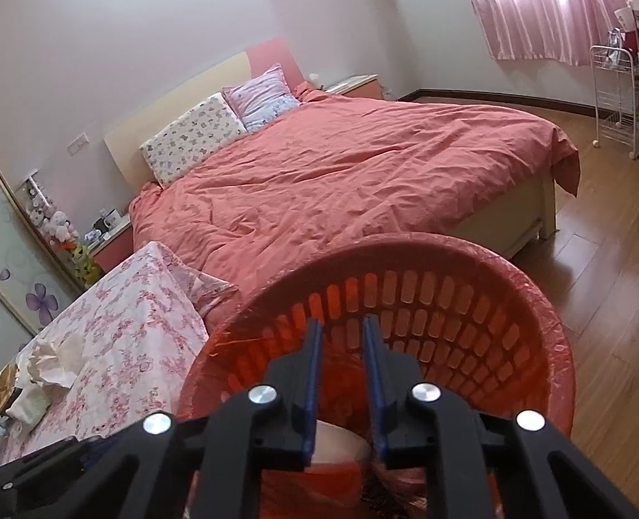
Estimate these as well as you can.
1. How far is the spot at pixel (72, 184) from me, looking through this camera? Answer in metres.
2.020 metres or so.
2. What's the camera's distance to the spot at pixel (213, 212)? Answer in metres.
That's 1.304 metres.
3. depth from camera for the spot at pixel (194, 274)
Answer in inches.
About 25.3 inches from the camera.
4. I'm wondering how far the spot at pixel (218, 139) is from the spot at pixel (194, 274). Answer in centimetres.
Around 171.5 centimetres.
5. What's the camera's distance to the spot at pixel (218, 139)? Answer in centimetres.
The spot at pixel (218, 139) sits about 208.9 centimetres away.
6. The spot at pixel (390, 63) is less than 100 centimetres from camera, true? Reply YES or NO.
NO
